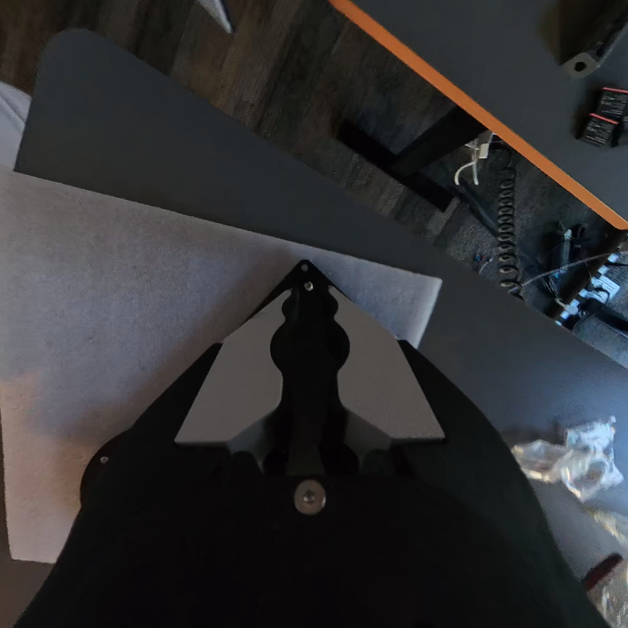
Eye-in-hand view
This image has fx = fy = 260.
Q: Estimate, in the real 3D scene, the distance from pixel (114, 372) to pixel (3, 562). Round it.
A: 0.22 m.
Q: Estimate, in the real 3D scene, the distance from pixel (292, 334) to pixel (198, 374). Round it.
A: 0.10 m.
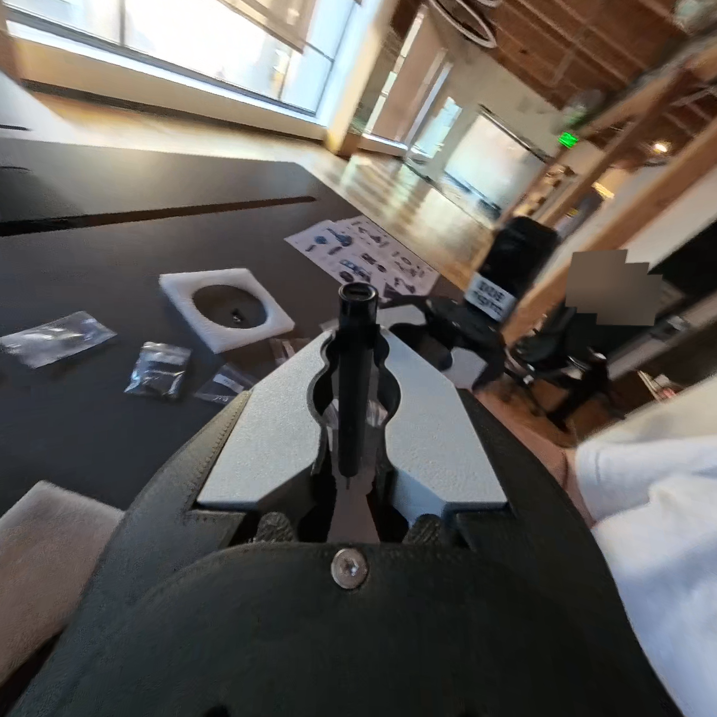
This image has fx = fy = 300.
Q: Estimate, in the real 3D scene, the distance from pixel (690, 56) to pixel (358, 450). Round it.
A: 5.22 m.
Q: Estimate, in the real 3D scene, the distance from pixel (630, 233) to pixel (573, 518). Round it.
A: 2.89 m.
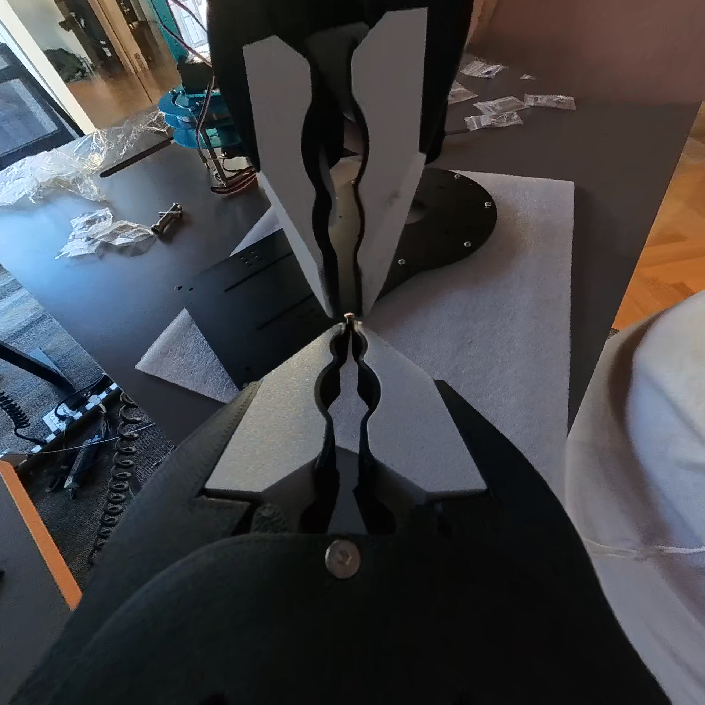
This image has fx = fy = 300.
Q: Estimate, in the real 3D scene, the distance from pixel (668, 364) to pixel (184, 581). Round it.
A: 0.25 m.
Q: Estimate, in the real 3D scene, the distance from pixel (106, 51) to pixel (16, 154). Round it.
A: 2.82 m.
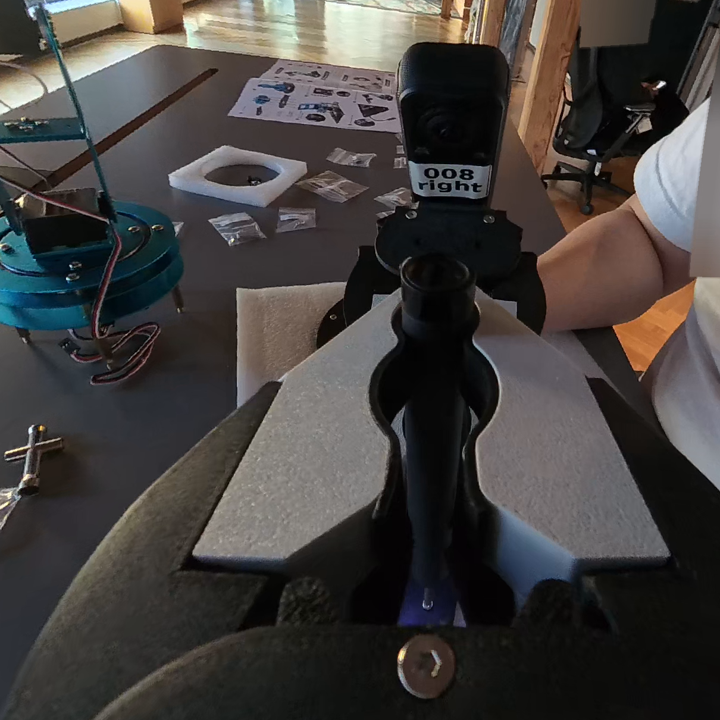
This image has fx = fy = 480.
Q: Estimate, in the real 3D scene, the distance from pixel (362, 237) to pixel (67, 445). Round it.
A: 0.32 m.
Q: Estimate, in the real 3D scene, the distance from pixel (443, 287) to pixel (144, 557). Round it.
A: 0.07 m.
